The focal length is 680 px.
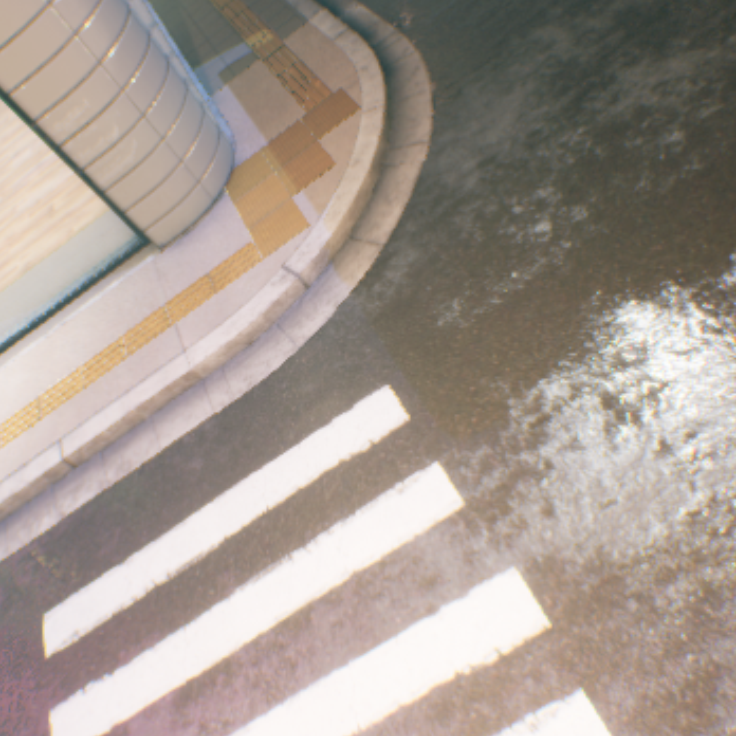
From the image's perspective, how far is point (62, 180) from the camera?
8354 millimetres

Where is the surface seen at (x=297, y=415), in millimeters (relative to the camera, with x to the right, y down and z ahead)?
(-547, 348, 5004)

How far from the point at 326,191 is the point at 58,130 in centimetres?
231

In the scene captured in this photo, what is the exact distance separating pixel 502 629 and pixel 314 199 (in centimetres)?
379

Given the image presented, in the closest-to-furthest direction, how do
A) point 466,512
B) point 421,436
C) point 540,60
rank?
point 466,512
point 421,436
point 540,60

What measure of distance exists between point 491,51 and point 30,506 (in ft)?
19.1

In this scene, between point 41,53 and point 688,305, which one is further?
point 41,53

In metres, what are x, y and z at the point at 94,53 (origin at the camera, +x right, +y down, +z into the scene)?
(-2.21, -2.53, 5.15)

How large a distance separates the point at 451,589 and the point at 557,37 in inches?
187

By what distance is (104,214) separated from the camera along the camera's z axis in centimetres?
741

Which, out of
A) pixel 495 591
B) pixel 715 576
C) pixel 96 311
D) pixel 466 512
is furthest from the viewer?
pixel 96 311

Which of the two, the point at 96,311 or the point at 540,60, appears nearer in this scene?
the point at 540,60

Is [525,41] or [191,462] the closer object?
[191,462]

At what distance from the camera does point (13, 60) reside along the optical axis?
4.82 meters

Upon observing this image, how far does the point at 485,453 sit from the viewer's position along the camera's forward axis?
14.0 ft

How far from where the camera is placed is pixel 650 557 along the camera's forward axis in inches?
142

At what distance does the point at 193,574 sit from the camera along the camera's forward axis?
183 inches

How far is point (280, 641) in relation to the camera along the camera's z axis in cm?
414

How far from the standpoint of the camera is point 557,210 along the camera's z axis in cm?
501

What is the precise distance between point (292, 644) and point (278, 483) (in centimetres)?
109

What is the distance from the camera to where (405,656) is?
12.5ft

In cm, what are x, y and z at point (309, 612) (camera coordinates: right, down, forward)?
(-38, 149, 417)

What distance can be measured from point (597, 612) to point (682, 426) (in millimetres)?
1105
